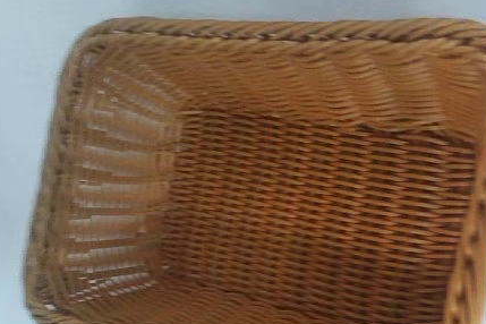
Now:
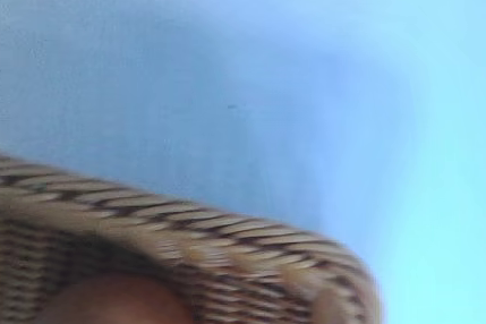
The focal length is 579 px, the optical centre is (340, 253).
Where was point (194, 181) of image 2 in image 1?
hidden
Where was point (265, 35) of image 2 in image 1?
out of view
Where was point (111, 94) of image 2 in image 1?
out of view
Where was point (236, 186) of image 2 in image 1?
hidden
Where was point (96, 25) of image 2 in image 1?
out of view
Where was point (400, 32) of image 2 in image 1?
out of view
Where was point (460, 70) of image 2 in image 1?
out of view
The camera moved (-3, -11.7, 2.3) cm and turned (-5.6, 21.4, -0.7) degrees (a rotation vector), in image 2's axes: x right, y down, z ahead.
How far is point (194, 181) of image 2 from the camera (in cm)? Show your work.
In image 1: hidden, so can't triangulate
Estimated depth ≈ 30.1 cm
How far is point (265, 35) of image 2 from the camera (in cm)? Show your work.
In image 1: out of view, so can't triangulate
Estimated depth ≈ 29.9 cm
